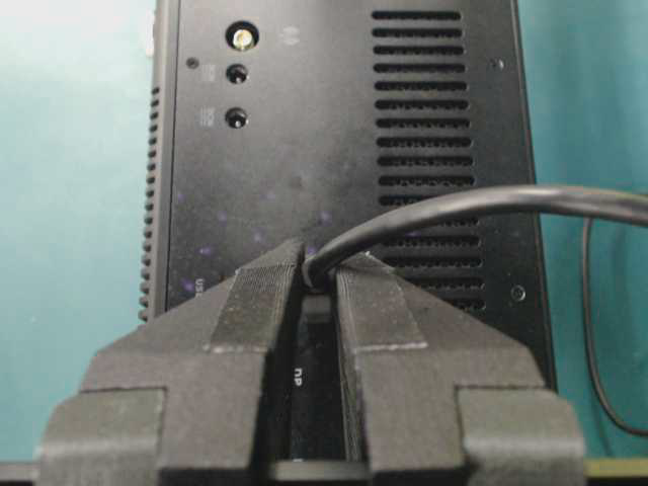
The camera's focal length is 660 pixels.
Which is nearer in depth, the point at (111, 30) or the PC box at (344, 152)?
PC box at (344, 152)
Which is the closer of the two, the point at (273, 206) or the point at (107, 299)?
point at (273, 206)
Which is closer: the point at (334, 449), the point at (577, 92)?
point at (334, 449)
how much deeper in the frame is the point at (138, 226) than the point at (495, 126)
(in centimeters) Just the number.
17.1
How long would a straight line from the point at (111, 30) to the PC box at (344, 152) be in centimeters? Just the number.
25.9
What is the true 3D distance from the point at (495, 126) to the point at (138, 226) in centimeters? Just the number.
23.3
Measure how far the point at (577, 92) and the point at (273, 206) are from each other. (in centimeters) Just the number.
29.0
